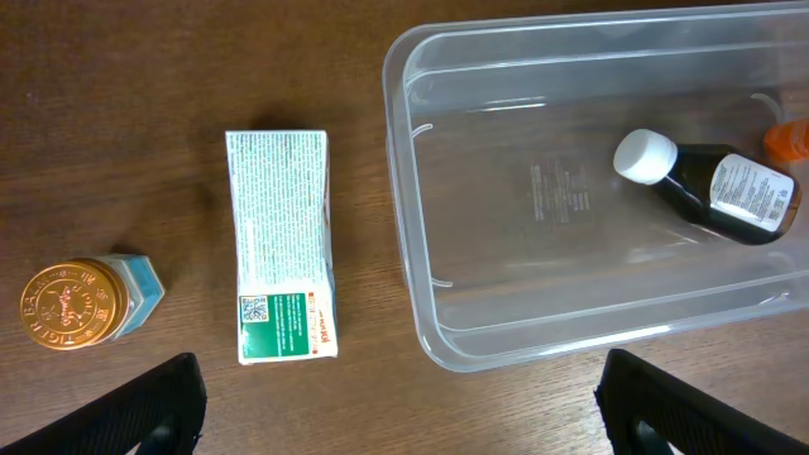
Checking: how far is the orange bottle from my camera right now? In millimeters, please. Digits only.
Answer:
276
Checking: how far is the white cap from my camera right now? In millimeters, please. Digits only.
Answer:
243
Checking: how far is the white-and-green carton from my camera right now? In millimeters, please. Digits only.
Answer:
209
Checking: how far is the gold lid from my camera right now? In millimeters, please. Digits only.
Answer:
175
